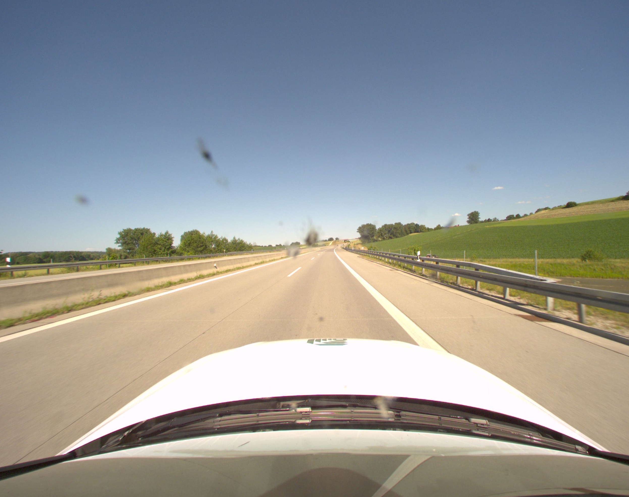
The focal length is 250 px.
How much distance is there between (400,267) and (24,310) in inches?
633

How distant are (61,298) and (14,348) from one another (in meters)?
3.16

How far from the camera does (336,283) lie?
10.2 metres

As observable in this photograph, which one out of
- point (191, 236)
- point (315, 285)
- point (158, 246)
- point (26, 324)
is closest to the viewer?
point (26, 324)

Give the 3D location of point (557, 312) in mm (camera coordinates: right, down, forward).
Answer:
(5270, 1363, 5142)

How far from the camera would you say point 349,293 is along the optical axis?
7879 millimetres

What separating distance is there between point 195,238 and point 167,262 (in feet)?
58.2

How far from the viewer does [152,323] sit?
5141mm

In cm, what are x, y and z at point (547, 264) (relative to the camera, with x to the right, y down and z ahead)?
(5827, 391, 5904)

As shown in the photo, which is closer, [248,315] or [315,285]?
[248,315]

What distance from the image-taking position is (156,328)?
15.8ft

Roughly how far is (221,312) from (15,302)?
450cm

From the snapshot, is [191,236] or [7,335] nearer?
[7,335]

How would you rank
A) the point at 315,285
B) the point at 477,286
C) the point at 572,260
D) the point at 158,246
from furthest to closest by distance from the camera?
the point at 572,260 > the point at 158,246 > the point at 315,285 > the point at 477,286

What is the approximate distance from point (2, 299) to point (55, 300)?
1000 millimetres

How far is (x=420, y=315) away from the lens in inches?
206

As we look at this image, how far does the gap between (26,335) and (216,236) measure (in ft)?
180

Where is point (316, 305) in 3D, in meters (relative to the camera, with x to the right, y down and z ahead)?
(0.05, 1.45, 6.39)

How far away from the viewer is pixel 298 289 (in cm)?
889

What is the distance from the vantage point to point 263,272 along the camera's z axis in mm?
15540

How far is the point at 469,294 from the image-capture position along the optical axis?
24.5 feet

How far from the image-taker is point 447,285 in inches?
365

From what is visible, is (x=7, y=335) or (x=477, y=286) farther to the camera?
(x=477, y=286)
